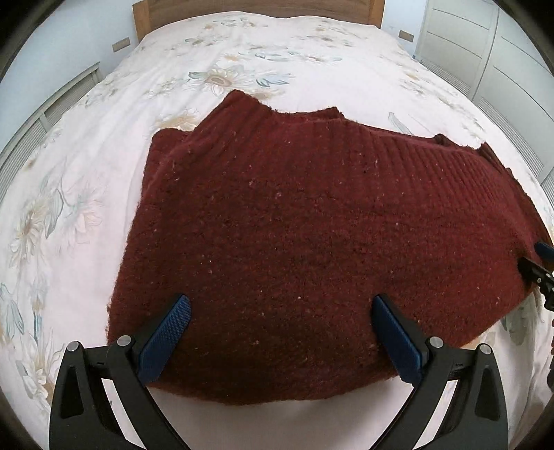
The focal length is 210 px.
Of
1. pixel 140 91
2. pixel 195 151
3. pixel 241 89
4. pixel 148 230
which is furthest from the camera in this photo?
pixel 140 91

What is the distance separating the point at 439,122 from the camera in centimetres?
26.5

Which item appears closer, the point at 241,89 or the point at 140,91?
the point at 241,89

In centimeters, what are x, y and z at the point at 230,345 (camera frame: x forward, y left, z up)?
(8.6, 2.2, -5.1)

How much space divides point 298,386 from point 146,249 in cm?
10.4

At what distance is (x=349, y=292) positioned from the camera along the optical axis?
0.098 meters

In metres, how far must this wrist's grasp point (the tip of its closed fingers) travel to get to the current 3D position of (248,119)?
0.127

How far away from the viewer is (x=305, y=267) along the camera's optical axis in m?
0.102

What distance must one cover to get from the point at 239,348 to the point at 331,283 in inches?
2.12

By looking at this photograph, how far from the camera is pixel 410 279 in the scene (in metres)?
0.102

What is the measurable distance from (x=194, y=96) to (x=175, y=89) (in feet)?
0.265

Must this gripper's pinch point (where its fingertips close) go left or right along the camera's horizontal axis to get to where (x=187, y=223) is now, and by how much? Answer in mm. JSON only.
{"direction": "left", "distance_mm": 49}

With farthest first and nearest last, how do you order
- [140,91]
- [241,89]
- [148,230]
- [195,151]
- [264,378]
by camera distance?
[140,91] > [241,89] > [195,151] > [148,230] > [264,378]

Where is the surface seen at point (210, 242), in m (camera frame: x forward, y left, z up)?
(0.107, 0.035, -0.004)

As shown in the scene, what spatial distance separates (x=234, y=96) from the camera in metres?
0.153

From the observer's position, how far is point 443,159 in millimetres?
147

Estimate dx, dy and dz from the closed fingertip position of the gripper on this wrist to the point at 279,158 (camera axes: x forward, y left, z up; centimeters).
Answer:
(0.1, -0.1, 8.4)

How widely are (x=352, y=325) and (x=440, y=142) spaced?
0.901ft

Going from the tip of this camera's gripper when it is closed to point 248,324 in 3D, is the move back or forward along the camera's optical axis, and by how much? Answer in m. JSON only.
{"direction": "back", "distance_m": 0.041}

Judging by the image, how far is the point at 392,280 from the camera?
0.102 meters

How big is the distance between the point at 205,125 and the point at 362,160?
0.388 ft

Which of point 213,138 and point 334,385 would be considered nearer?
point 334,385

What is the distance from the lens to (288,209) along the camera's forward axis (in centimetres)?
11.5

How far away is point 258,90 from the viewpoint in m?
0.256

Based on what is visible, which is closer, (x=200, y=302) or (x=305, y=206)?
(x=200, y=302)

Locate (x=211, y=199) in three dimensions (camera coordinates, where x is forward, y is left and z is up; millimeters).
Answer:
(117, 38, 20)

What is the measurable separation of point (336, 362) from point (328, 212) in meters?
0.079
